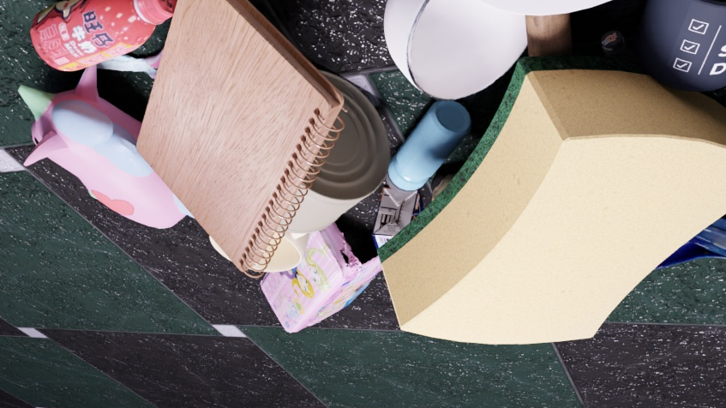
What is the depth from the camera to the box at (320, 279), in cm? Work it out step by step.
Edge pixels: (291, 332), (375, 256)
True size across the line of sight ≈ 14.1 cm
Size in the image = √((375 - 291)² + (332 - 256)²) = 113 px
Focal length ≈ 790 px
Distance = focal length · true size / size in the image = 790 · 14.1 / 113 = 98.6 cm
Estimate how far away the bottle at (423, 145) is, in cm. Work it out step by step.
Edge pixels: (461, 104), (391, 187)
True size across the line of sight ≈ 10.0 cm
Size in the image = √((461 - 391)² + (187 - 104)²) = 109 px
Distance = focal length · true size / size in the image = 790 · 10.0 / 109 = 72.5 cm
